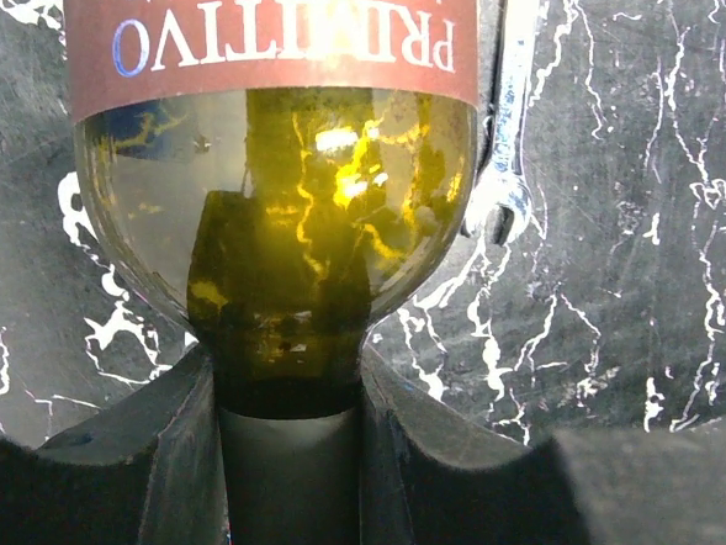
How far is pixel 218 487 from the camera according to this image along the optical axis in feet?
0.35

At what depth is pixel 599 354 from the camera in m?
0.30

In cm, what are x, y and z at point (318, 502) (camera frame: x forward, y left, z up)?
(9.8, 0.8, -4.3)

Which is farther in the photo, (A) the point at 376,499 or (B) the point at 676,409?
(B) the point at 676,409

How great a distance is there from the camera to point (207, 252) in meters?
0.07

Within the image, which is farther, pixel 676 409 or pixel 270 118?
pixel 676 409

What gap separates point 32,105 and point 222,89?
5.88 inches

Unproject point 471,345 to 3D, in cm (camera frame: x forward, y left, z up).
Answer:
(26.8, -5.2, -3.6)

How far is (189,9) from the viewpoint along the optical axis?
6.5 centimetres

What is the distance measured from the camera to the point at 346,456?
101 millimetres

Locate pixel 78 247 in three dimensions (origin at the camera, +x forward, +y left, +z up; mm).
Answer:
(193, 109, 10)

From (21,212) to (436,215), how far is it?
0.551 feet

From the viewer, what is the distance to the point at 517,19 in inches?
8.82

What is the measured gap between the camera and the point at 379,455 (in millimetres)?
83

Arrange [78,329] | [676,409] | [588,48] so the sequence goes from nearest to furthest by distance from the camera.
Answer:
1. [78,329]
2. [588,48]
3. [676,409]

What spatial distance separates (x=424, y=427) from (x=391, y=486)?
0.01 meters

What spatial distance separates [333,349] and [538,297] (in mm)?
202

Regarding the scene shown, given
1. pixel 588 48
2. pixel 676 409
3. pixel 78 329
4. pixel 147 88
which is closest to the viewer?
pixel 147 88

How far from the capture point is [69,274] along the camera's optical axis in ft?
0.64

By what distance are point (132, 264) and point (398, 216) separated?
0.139ft

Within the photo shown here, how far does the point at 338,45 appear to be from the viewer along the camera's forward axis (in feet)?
0.23

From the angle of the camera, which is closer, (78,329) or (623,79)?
(78,329)

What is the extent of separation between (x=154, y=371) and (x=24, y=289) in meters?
0.06
